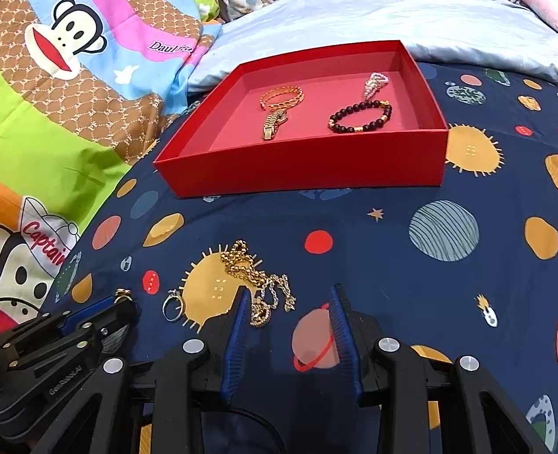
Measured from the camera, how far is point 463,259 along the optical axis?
0.14 meters

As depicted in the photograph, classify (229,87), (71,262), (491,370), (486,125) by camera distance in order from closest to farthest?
(491,370) < (486,125) < (71,262) < (229,87)

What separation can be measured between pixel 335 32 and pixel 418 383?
20.81 inches

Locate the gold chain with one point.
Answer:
(256, 278)

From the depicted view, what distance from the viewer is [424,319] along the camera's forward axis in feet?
0.43

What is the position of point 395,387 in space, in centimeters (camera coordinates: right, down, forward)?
(3.1, 4.4, 6.1)

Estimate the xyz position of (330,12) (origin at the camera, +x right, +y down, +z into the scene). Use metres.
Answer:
(0.129, -0.567, 0.550)

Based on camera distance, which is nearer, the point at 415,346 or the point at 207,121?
the point at 415,346

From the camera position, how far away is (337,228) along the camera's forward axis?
0.19 meters

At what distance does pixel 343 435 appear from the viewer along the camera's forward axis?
0.11 metres

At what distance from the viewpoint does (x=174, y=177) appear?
236mm

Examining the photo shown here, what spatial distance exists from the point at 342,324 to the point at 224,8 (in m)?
1.19

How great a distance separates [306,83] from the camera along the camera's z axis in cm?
34.4

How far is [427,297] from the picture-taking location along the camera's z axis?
137 millimetres

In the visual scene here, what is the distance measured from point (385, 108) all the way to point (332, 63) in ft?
0.43

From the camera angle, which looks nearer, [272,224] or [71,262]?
[272,224]

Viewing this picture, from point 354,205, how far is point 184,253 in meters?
0.14

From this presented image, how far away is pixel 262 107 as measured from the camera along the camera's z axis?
0.33m
